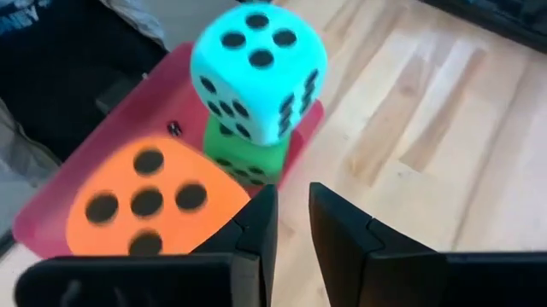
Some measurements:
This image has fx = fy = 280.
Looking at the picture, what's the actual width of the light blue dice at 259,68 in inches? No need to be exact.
approximately 4 inches

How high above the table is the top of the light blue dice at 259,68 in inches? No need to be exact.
approximately 6 inches

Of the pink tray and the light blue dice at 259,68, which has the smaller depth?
the light blue dice

